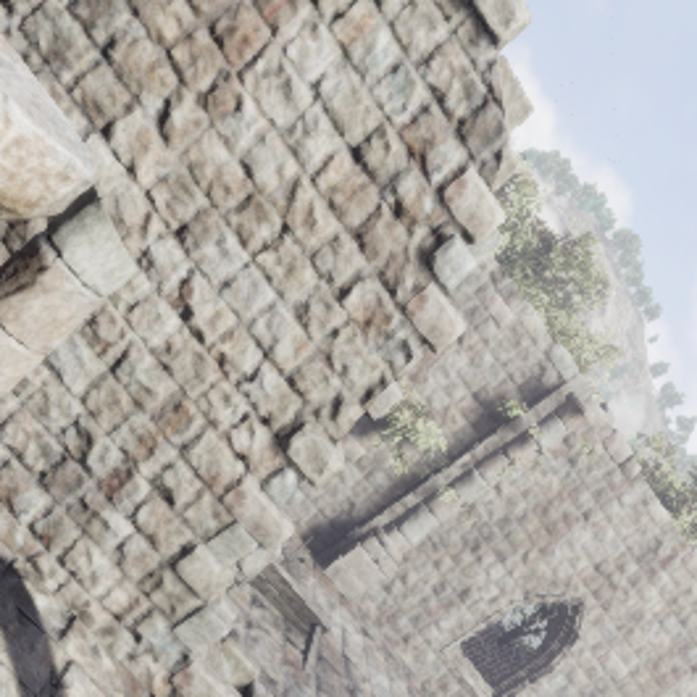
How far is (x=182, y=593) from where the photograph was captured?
8.25 meters

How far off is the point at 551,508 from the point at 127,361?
1291cm

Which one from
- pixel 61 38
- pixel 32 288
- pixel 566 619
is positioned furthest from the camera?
pixel 566 619

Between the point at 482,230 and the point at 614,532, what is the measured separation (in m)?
12.9

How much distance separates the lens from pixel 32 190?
4.99ft

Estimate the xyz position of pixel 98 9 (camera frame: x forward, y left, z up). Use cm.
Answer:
(758, 203, 266)

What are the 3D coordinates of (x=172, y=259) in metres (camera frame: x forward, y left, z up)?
(7.78, 1.56, 0.72)

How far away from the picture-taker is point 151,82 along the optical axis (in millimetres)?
7658

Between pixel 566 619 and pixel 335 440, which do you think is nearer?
pixel 335 440

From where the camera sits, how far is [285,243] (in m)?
7.84

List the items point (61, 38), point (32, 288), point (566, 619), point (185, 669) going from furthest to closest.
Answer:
point (566, 619)
point (185, 669)
point (61, 38)
point (32, 288)

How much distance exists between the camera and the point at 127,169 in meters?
7.70

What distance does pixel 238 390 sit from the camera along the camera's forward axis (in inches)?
314

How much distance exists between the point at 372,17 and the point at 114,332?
3480 mm

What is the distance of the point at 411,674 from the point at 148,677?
11.5 metres

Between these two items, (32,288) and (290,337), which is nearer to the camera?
(32,288)

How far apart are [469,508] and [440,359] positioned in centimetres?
325

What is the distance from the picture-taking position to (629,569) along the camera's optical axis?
61.3ft

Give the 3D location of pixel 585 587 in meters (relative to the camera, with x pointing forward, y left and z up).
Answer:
(18.71, -5.49, -5.59)

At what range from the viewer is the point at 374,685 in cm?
1524

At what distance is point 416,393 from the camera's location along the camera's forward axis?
17.9m

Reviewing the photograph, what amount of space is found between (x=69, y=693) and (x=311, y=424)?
10.9 ft
